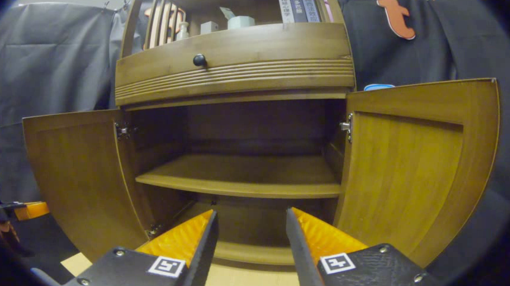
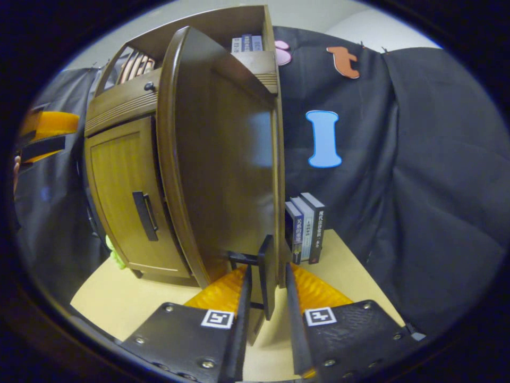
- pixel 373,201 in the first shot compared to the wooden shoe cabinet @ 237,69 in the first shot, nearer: pixel 373,201 in the first shot
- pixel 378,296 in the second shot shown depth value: 31.2 cm
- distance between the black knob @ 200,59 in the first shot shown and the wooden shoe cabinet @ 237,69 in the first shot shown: 7.8 cm
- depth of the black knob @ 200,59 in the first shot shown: 32.2 cm
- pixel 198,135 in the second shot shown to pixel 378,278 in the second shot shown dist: 114.4 cm
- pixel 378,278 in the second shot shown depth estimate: 69.1 cm
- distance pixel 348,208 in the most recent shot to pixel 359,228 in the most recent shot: 16.1 cm
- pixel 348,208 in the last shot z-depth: 75.4 cm
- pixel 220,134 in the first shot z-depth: 78.4 cm
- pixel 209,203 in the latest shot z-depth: 11.8 cm
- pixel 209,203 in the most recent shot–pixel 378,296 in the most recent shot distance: 55.4 cm
